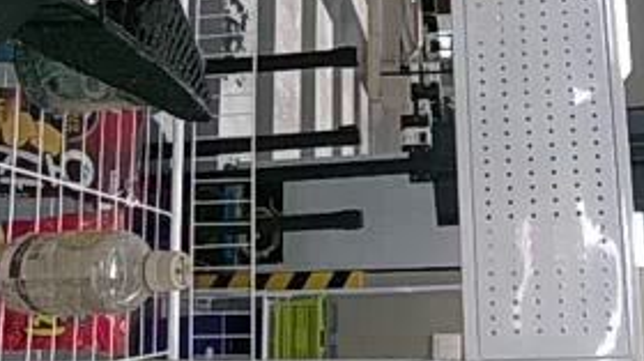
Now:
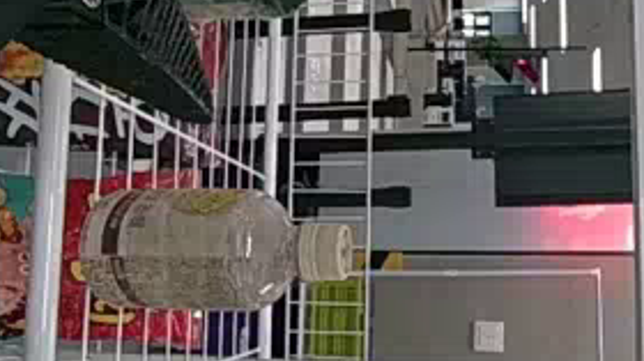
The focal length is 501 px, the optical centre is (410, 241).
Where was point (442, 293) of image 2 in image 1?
[402, 308]
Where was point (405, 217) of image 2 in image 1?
[362, 237]
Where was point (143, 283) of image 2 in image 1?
[38, 297]
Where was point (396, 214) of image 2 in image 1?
[357, 236]
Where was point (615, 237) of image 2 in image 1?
hidden
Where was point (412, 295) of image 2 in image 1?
[374, 311]
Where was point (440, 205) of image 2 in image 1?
[398, 225]
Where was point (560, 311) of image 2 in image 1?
hidden
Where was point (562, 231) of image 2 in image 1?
hidden
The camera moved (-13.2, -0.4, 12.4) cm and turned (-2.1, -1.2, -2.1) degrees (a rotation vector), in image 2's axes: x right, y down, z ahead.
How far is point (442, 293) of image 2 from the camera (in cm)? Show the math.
Match in image 1: (402, 308)
Lens distortion: small
With the camera's turn undone = (402, 308) rotated by (2.1, 1.2, 2.1) degrees = (410, 289)
Shift in x = 410 - 442 = -32 px
Pixels from centre = 410 - 410 = 0 px
Depth = (focal length · move right - pixels from centre · move ahead) / shift = (501 · (-13.2) - 0 · 12.4) / (-32) = (-6613.2 - 0) / (-32) = -6613.2 / (-32) = 206.7 cm
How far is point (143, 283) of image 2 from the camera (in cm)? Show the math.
Match in image 1: (38, 297)
Lens distortion: small
With the camera's turn undone = (38, 297) rotated by (2.1, 1.2, 2.1) degrees = (54, 265)
Shift in x = 54 - 143 = -89 px
Pixels from centre = 54 - 410 = -356 px
Depth = (focal length · move right - pixels from centre · move ahead) / shift = (501 · (-13.2) - (-356) · 12.4) / (-89) = (-6613.2 - (-4414.4)) / (-89) = -2198.8 / (-89) = 24.7 cm
